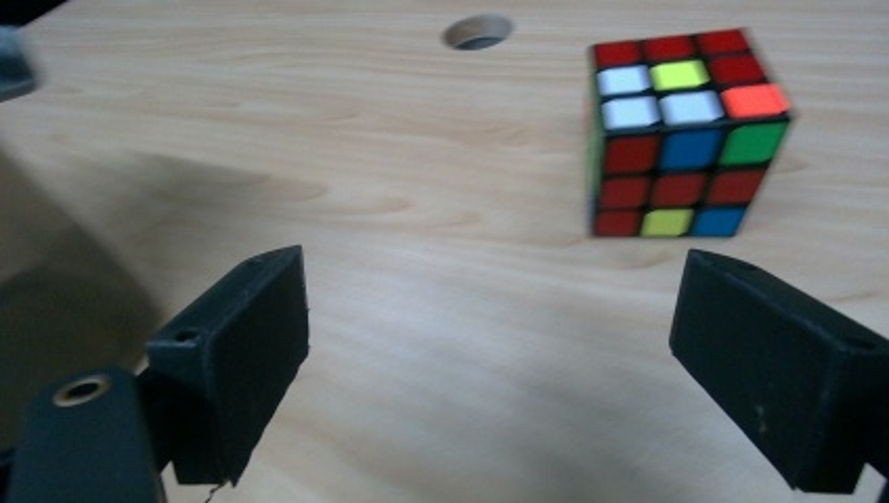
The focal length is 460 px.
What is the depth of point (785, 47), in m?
0.245
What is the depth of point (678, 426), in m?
0.140
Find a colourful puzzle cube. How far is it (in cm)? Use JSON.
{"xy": [690, 118], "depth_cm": 14.3}
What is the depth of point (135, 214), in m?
0.260
